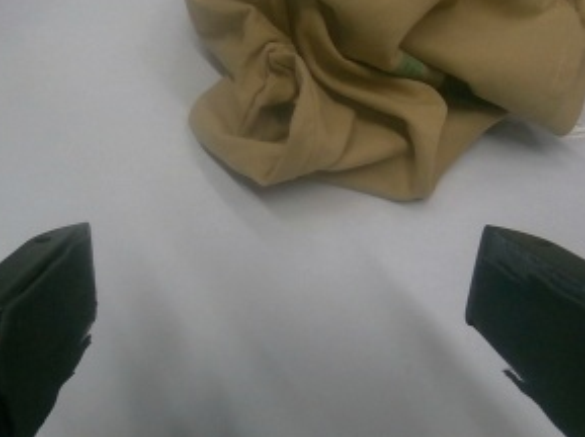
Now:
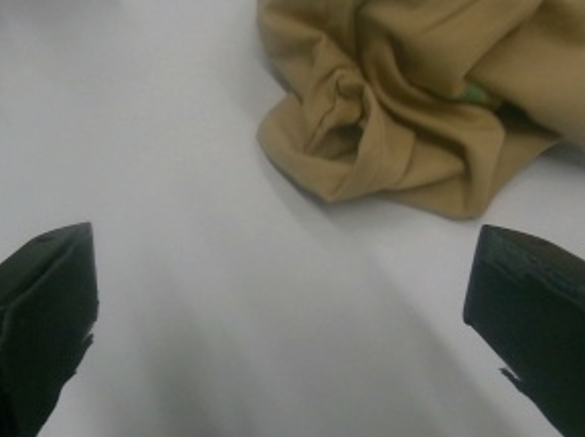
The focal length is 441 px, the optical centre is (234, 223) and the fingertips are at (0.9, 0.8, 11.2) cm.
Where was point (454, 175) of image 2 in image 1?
[397, 154]
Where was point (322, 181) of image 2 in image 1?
[255, 163]
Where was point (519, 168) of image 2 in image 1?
[464, 147]
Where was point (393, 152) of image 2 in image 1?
[330, 130]
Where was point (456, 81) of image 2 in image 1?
[391, 51]
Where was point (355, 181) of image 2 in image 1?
[288, 161]
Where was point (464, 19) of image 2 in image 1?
out of view
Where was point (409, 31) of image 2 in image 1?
out of view
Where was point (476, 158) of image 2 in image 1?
[419, 135]
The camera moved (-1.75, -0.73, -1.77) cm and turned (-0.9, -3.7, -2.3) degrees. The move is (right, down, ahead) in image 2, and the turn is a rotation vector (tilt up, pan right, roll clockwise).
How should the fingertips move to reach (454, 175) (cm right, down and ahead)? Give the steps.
Same point in image 1: (397, 154)
Lens distortion: small
Without the rotation = (397, 154) rotated by (0.9, 3.7, 2.3) degrees = (434, 152)
Disparity in y = 152 - 175 = -23 px
Pixels from centre = 152 - 223 = -71 px
Depth = (focal length × move down - pixels from centre × move ahead) / disparity = (441 × (-0.73) - (-71) × (-1.77)) / (-23) = (-321.93 - 125.67) / (-23) = -447.6 / (-23) = 19.5 cm
Right of the camera = (x - centre x) × depth / focal length = (454 - 234) × 19.5 / 441 = 9.7 cm
Down from the camera = (y - centre y) × depth / focal length = (175 - 223) × 19.5 / 441 = -2.1 cm
From the fingertips = (right, down, depth) - fingertips = (9.7, -2.1, 19.5) - (0.9, 0.8, 11.2) = (8.8, -2.9, 8.3) cm
Would closing now pinch that exact spot? no
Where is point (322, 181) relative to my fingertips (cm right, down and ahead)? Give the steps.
Same point in image 1: (255, 163)
Lens distortion: small
Without the rotation = (255, 163) rotated by (0.9, 3.7, 2.3) degrees = (286, 157)
Disparity in x = 286 - 322 = -36 px
Pixels from centre = 286 - 234 = 52 px
Depth = (focal length × move right - pixels from centre × move ahead) / disparity = (441 × (-1.75) - 52 × (-1.77)) / (-36) = (-771.75 - (-92.04)) / (-36) = -679.71 / (-36) = 18.9 cm
Right of the camera = (x - centre x) × depth / focal length = (322 - 234) × 18.9 / 441 = 3.8 cm
Down from the camera = (y - centre y) × depth / focal length = (181 - 223) × 18.9 / 441 = -1.8 cm
From the fingertips = (right, down, depth) - fingertips = (3.8, -1.8, 18.9) - (0.9, 0.8, 11.2) = (2.9, -2.6, 7.7) cm
Would closing now pinch that exact spot? no
